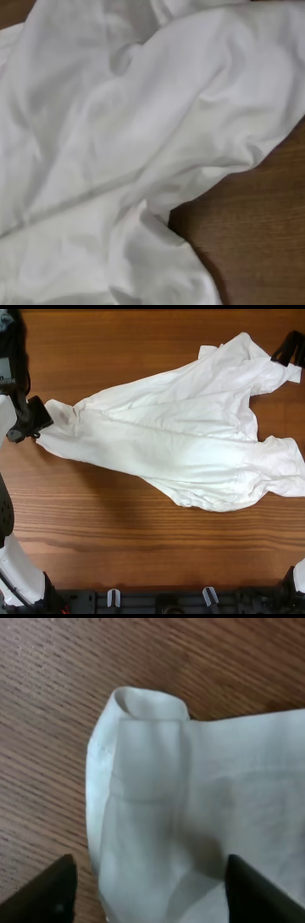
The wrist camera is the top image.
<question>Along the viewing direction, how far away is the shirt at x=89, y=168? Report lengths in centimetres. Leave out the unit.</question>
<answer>28.7</answer>
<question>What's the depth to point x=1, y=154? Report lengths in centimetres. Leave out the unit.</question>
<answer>32.0</answer>
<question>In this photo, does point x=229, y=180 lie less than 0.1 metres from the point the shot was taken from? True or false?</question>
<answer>False</answer>
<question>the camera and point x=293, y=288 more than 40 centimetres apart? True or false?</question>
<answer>False</answer>
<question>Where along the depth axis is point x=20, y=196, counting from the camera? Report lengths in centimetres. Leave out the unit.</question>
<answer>31.5</answer>
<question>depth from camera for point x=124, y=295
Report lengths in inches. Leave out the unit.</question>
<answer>11.1</answer>
